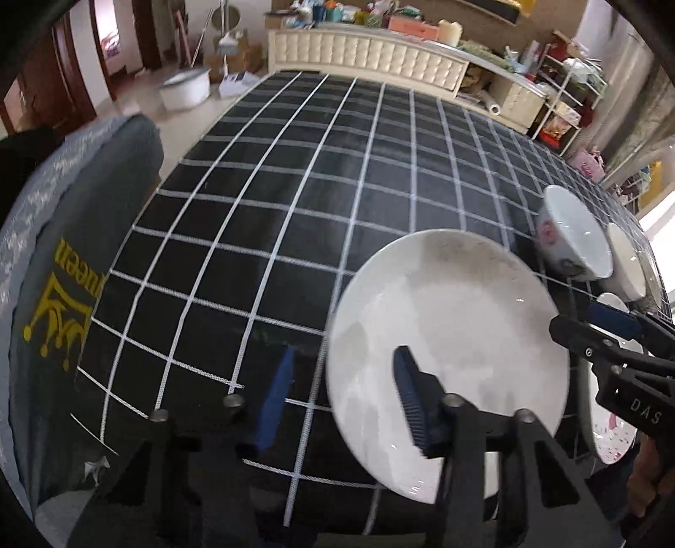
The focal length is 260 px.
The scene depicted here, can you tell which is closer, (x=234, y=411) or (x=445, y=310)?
(x=234, y=411)

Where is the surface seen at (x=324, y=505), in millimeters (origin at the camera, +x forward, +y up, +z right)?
(108, -129, -10)

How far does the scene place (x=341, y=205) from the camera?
202mm

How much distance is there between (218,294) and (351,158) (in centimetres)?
17.4

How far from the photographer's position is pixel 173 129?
897mm

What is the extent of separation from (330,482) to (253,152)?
0.920ft

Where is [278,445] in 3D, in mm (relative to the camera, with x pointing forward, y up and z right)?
(124, -93, -37)

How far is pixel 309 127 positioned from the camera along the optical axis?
0.25 m

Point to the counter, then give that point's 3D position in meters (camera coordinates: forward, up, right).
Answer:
[337,177], at (0.217, 0.094, -0.004)

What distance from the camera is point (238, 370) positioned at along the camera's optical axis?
141 millimetres

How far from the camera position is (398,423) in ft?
0.41

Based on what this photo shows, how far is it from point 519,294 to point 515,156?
0.908ft

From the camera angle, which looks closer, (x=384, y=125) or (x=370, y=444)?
(x=370, y=444)

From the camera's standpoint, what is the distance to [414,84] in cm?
110.7

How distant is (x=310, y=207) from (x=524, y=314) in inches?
7.33

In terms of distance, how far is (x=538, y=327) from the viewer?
150 mm

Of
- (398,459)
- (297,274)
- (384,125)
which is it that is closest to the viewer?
(398,459)

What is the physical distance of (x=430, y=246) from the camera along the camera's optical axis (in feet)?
0.53
